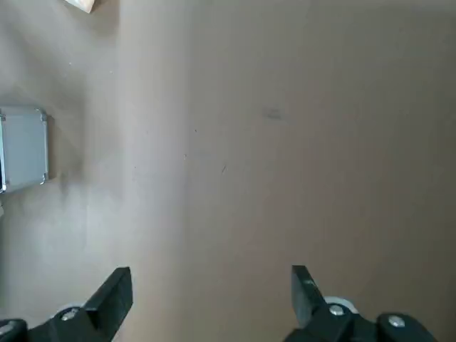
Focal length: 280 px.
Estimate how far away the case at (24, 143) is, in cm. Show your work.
Actual size ≈ 15.7 cm
Opposite edges: (24, 107), (24, 187)
Size in pixels = 187 − 107 = 80 px
Depth = focal length × actual size / size in pixels = 280 × 15.7 / 80 = 55.0 cm
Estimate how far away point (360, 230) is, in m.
0.583
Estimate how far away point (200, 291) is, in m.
0.631
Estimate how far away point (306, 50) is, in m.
0.536
